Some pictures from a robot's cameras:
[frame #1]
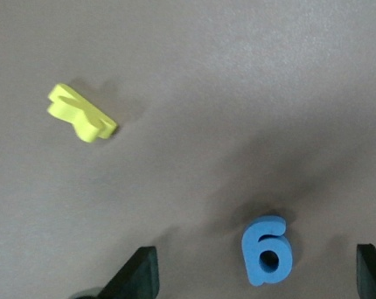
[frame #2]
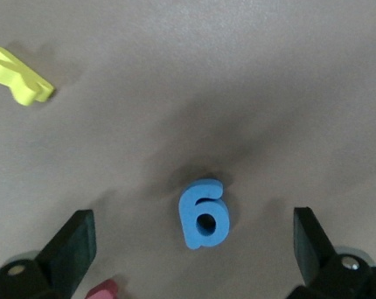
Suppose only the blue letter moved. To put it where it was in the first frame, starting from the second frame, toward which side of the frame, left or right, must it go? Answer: Right
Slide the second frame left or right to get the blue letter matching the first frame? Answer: Right
